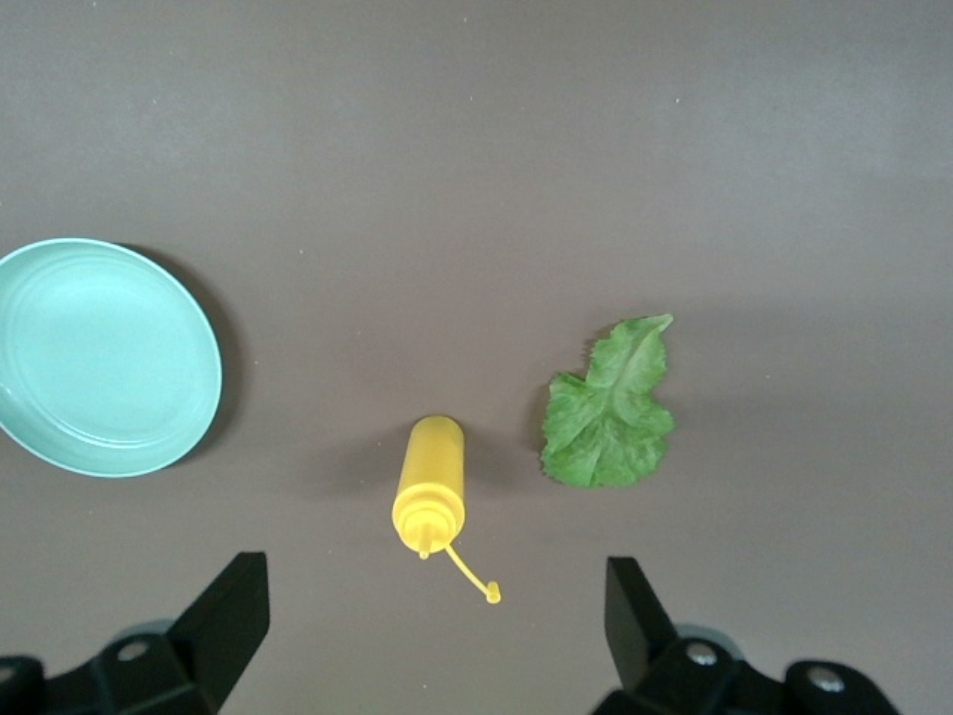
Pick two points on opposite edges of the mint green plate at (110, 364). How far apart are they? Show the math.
Physical span: about 19.4 cm
Edges: (110, 245), (110, 475)
Apparent span = 475 - 245 = 230 px
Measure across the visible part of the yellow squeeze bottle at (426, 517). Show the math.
Physical span: about 4.5 cm
Edges: (395, 525), (463, 509)
Apparent span = sqrt((463 - 395)^2 + (525 - 509)^2) = 70 px
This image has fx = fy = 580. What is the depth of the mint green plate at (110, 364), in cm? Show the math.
Depth = focal length * physical span / apparent span = 580 * 19.4 / 230 = 48.9 cm
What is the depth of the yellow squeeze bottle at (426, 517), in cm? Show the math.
Depth = focal length * physical span / apparent span = 580 * 4.5 / 70 = 37.3 cm
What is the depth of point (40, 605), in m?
0.54
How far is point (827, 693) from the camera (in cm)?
9.1
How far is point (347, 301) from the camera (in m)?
0.47
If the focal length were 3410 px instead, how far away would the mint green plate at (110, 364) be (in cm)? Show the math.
Depth = focal length * physical span / apparent span = 3410 * 19.4 / 230 = 287.6 cm
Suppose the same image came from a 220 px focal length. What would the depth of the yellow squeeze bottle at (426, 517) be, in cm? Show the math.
Depth = focal length * physical span / apparent span = 220 * 4.5 / 70 = 14.1 cm
